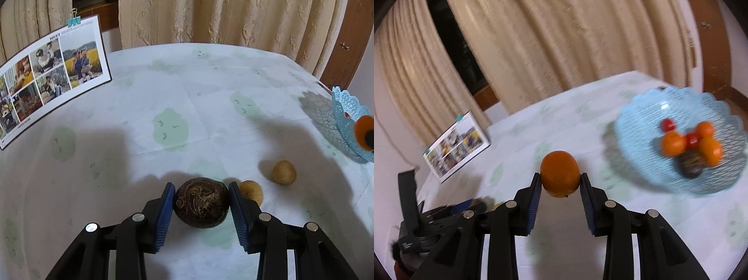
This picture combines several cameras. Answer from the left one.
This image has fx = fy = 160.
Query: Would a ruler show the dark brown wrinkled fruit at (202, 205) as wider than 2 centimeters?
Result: Yep.
